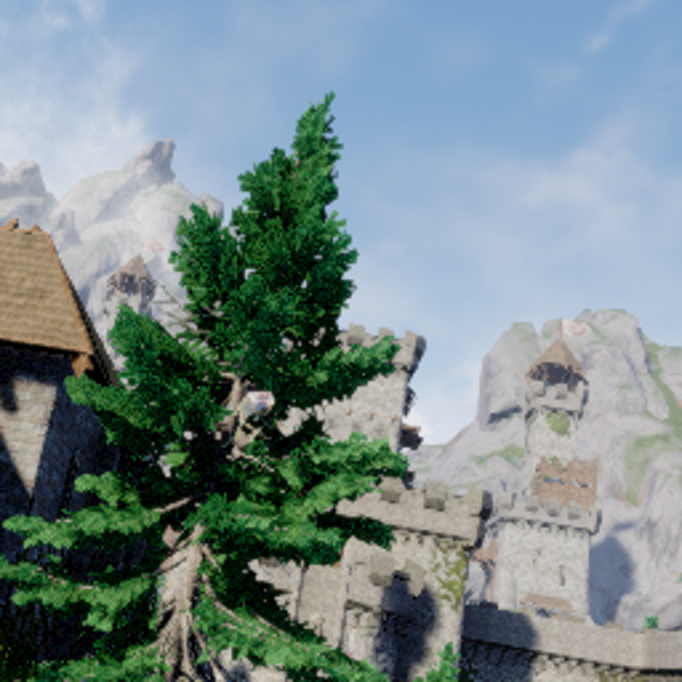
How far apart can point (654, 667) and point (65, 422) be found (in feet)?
189

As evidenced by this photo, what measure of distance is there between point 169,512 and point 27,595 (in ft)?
6.53

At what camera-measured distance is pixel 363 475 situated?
8.97 meters

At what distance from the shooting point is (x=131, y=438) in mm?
10092

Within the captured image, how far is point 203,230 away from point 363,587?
1783 inches

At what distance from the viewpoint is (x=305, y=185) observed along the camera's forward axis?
11.1 m

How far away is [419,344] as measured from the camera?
7405 centimetres

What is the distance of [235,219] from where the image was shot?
37.1 feet

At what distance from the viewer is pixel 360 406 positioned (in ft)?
237

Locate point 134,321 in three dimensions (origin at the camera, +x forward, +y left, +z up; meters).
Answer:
(9.08, 2.25, 0.20)

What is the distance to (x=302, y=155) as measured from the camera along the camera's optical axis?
11.6 m

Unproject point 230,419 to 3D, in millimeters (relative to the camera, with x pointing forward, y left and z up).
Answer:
(10252, 1377, -979)

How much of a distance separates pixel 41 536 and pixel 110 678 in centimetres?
214

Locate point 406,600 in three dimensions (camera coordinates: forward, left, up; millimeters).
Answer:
(53976, -4050, -16813)

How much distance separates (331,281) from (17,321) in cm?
752

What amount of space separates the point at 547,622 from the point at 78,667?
201 feet

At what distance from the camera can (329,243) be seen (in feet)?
33.6

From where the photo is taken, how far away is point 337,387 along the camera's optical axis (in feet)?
33.0
